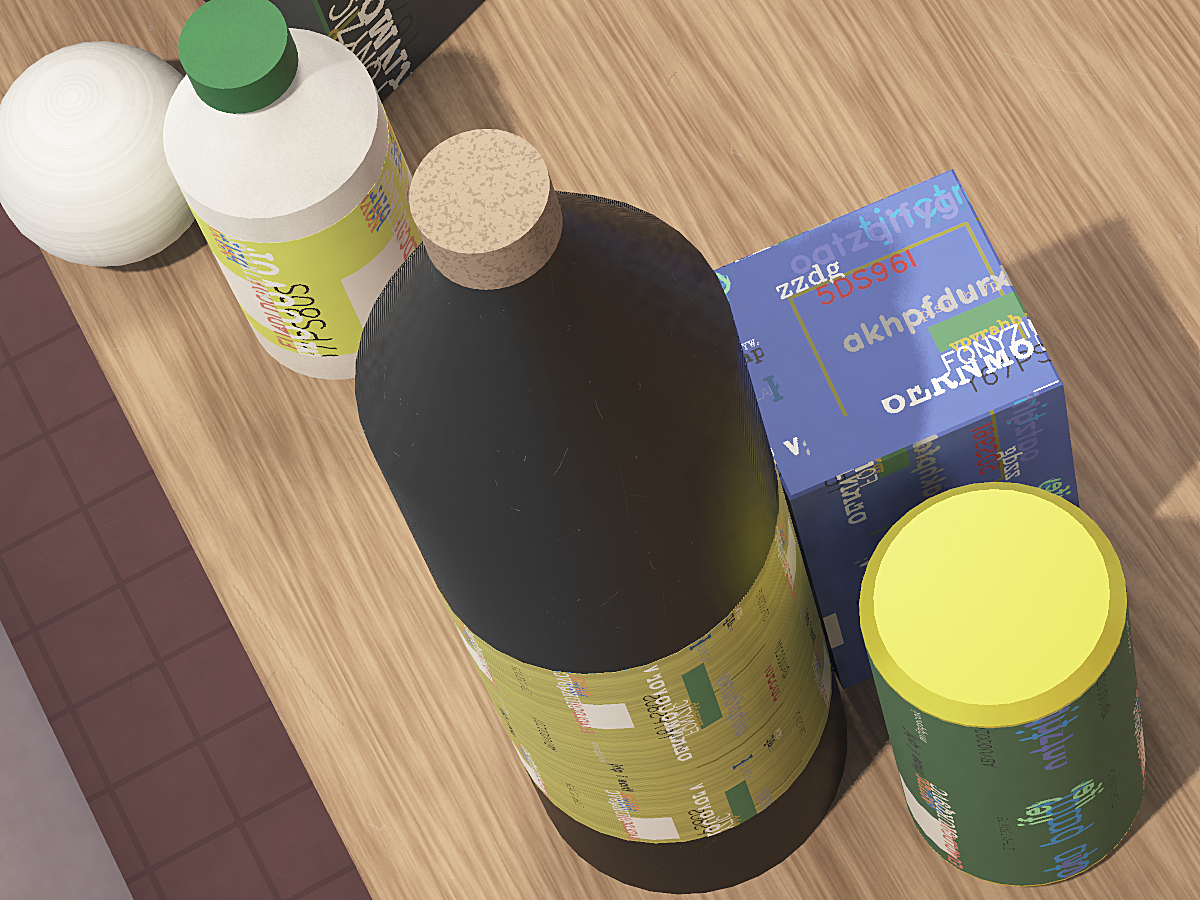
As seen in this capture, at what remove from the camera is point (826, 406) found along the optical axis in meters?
1.018

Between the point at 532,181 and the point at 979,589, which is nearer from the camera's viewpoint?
the point at 532,181

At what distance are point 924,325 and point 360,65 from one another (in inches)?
7.52

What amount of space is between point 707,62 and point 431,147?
8.7 centimetres

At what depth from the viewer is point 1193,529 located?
1123 mm

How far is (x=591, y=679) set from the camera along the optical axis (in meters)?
0.966

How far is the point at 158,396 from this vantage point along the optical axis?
3.923ft

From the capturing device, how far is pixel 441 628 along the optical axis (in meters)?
1.147

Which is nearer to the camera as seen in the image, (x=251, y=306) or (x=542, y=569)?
(x=542, y=569)

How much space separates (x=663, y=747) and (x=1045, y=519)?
11.1cm

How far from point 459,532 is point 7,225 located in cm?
126.0

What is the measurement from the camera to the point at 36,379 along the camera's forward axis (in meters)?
2.079

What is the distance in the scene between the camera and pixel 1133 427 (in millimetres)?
1139

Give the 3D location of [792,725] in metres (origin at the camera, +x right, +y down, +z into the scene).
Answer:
(0.050, 0.071, 1.041)

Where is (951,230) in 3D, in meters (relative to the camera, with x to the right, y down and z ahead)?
(0.090, -0.056, 1.034)

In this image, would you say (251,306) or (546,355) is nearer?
(546,355)

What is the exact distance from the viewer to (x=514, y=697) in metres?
0.999
